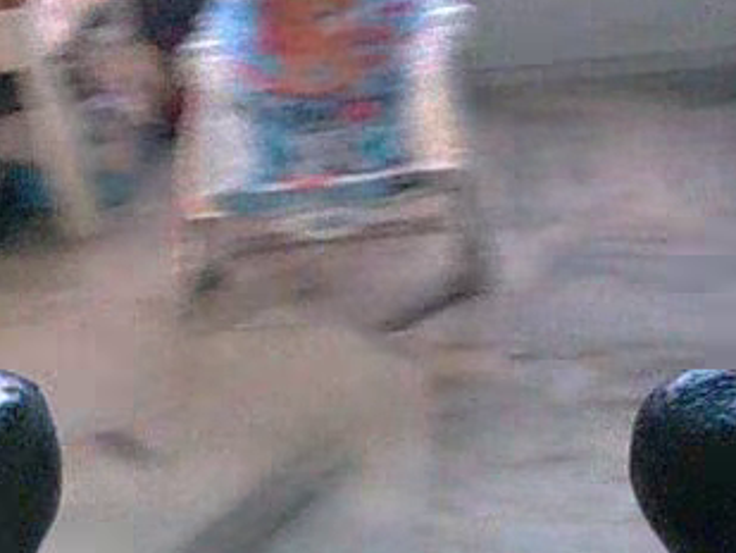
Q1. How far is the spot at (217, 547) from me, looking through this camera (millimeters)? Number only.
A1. 1026

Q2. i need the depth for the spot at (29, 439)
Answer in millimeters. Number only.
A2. 92

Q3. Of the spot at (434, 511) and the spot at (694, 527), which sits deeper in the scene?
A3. spot at (434, 511)

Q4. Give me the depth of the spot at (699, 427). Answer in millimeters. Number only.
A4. 94

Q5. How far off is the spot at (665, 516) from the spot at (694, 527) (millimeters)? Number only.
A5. 5

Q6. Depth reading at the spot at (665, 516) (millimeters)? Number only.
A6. 100

